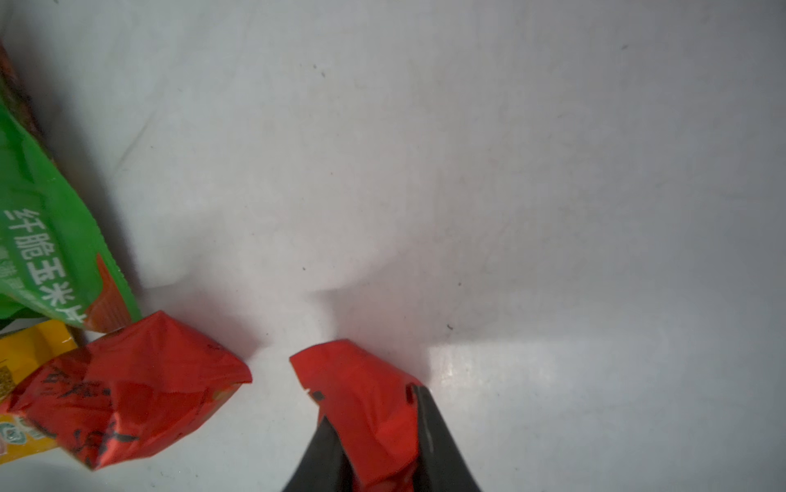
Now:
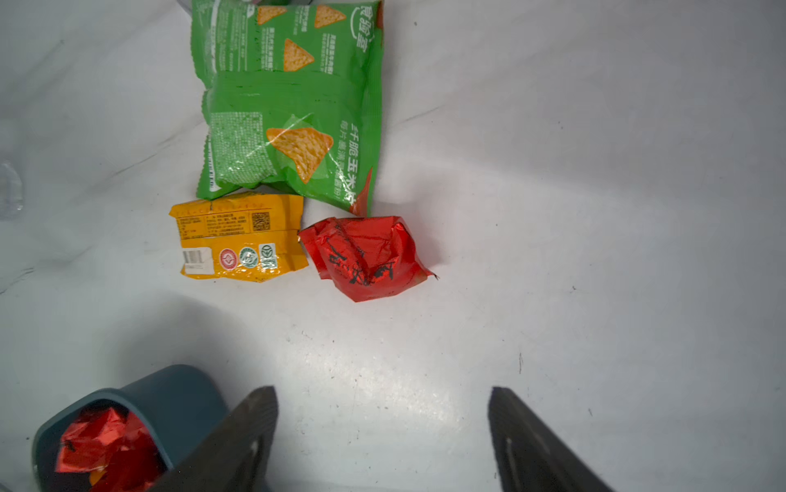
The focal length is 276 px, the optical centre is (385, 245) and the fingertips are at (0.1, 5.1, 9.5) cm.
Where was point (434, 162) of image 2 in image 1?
[182, 205]
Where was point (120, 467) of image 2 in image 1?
out of view
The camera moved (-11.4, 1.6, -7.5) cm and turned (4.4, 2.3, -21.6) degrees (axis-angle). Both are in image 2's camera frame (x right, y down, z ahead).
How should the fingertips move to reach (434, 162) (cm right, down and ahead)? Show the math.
Same point in image 1: (182, 205)
Lens distortion: small
Without the rotation = (182, 205) rotated by (-4.4, -2.3, 21.6) degrees = (194, 151)
Shift in x = 194 - 434 = -240 px
Pixels from centre = 194 - 385 = -191 px
Depth = (focal length × move right - pixels from centre × move ahead) / shift = (276 × (-11.4) - (-191) × (-7.5)) / (-240) = (-3146.4 - 1432.5) / (-240) = -4578.9 / (-240) = 19.1 cm
Right of the camera ≈ 3.4 cm
Down from the camera ≈ -5.4 cm
From the fingertips = (right, down, depth) - fingertips = (3.4, -5.4, 19.1) - (0.1, 5.1, 9.5) = (3.3, -10.5, 9.6) cm
Is that point where the fingertips would close? no
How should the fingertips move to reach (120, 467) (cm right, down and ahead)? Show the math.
Same point in image 1: out of view, so can't triangulate
Depth by eye ≈ 20.8 cm
Right of the camera ≈ -20.1 cm
Down from the camera ≈ 15.7 cm
From the fingertips = (right, down, depth) - fingertips = (-20.1, 15.7, 20.8) - (0.1, 5.1, 9.5) = (-20.2, 10.6, 11.3) cm
Is that point where the fingertips would close? no
